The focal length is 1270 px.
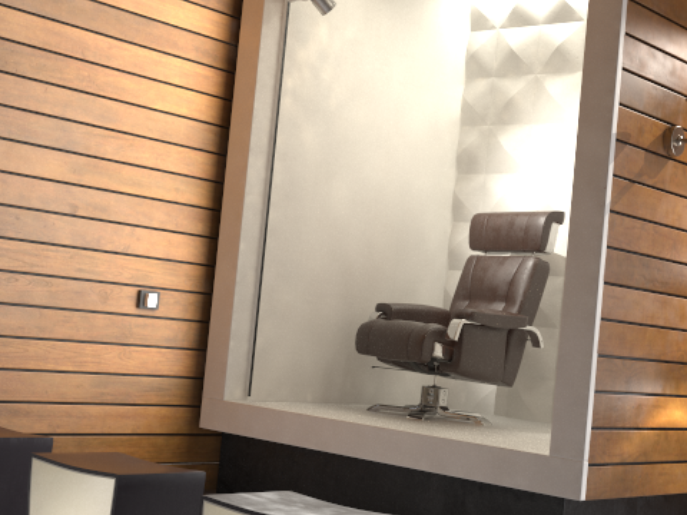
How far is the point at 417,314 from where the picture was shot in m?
6.46

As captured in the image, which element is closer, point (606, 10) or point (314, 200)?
point (606, 10)

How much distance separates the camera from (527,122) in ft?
22.8

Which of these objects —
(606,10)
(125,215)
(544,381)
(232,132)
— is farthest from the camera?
(544,381)

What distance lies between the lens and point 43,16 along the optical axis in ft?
17.2

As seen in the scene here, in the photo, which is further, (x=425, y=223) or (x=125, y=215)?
(x=425, y=223)

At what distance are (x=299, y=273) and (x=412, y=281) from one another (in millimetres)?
924

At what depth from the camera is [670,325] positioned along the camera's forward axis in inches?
203

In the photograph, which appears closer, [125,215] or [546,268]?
[125,215]

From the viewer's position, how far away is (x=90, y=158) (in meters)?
5.44

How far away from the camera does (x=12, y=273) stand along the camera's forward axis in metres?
5.16

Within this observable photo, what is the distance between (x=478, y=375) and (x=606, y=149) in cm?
159

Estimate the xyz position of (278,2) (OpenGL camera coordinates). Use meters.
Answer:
(-0.31, 1.22, -6.05)

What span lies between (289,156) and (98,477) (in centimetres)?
252

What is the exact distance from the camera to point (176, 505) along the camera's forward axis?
12.2 feet

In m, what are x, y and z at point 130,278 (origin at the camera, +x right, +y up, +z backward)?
(-0.95, -0.09, -5.65)

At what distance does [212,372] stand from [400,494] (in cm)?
110

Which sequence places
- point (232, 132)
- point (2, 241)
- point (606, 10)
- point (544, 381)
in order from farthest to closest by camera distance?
point (544, 381) > point (232, 132) > point (2, 241) > point (606, 10)

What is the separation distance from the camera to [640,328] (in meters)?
4.97

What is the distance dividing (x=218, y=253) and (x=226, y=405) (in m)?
0.72

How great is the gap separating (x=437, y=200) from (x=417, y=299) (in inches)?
22.4

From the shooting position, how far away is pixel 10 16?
5098 mm

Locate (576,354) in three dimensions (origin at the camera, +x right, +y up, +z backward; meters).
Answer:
(0.86, -0.36, -4.74)
